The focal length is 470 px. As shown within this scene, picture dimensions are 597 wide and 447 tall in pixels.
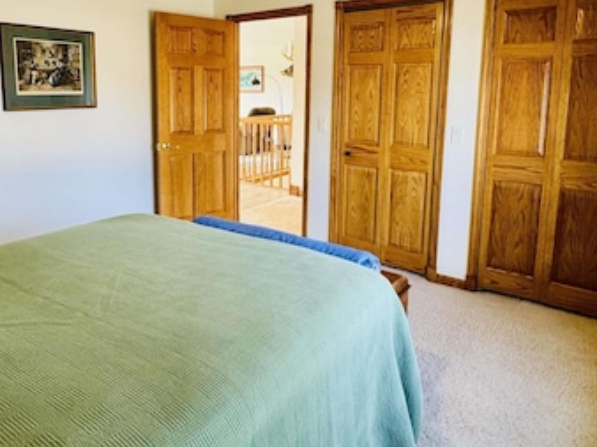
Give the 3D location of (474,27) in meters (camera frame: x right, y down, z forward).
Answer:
(1.16, -1.33, 3.08)

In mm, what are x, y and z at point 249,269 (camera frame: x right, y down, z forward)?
(-187, 154, 1734)

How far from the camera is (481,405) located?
2.32 m

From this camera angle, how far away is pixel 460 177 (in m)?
3.38

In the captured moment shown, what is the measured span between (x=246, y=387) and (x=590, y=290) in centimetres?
277

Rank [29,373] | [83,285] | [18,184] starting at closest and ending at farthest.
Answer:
1. [29,373]
2. [83,285]
3. [18,184]

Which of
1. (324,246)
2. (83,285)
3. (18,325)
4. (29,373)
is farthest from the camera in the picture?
(324,246)

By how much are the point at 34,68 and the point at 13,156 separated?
0.62 m

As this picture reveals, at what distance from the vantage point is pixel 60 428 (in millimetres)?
905

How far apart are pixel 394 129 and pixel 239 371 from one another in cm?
277

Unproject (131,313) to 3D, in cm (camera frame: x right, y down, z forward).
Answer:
(-49, 25, 137)

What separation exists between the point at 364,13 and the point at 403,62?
50 cm

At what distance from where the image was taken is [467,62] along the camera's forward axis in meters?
3.16

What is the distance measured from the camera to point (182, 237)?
2.07 meters

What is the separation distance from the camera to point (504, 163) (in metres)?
3.22

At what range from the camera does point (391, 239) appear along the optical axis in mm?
3791

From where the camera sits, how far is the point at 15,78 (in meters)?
2.80

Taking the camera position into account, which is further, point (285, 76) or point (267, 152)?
point (285, 76)

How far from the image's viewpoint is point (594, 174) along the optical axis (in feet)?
9.76

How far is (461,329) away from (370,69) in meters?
1.92

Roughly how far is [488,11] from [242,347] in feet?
9.24

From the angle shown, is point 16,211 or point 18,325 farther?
point 16,211
